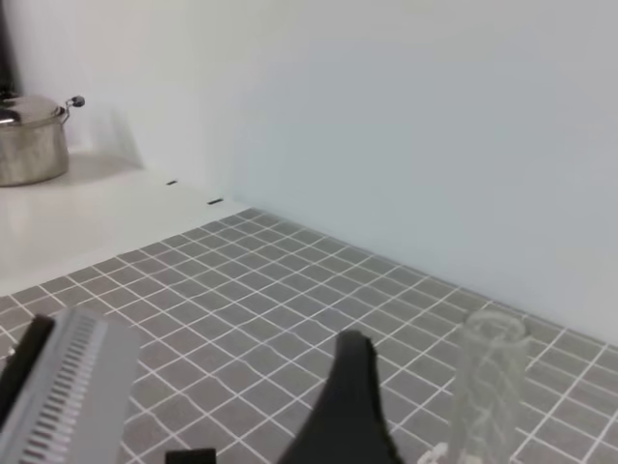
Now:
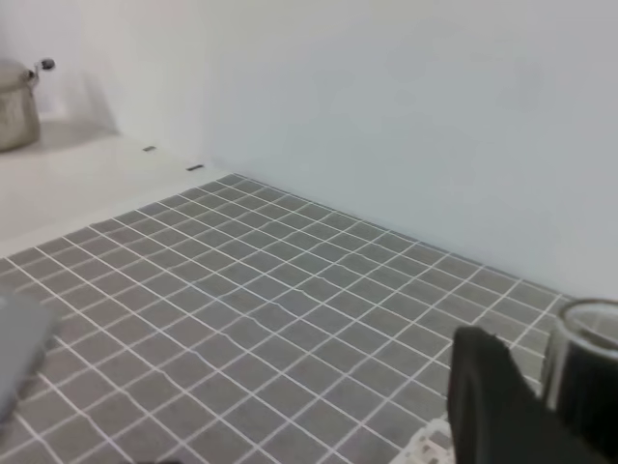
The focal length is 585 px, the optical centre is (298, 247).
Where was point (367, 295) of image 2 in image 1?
[379, 326]
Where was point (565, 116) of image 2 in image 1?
[566, 161]
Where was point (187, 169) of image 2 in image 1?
[208, 203]
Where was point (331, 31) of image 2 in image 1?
[347, 78]
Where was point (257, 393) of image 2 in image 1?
[274, 418]
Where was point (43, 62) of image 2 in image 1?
[74, 99]
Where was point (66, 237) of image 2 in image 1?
[95, 266]
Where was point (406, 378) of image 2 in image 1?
[415, 406]
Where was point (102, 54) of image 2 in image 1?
[130, 93]
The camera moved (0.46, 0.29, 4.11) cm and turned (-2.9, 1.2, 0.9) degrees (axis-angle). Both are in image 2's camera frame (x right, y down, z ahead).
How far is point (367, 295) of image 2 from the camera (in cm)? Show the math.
Match in image 1: (379, 326)
Lens distortion: small
Corrected for the turn = (379, 326) rotated by (2.9, -1.2, -0.9) degrees = (367, 295)
Shift in x = 367 − 367 = 0 px, too small to triangulate
Depth ≈ 67.7 cm
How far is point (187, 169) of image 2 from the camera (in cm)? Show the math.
Match in image 1: (208, 203)
Lens distortion: small
Corrected for the turn = (208, 203) rotated by (2.9, -1.2, -0.9) degrees = (194, 174)
Shift in x = 194 − 187 = 7 px, too small to triangulate
Depth ≈ 106.7 cm
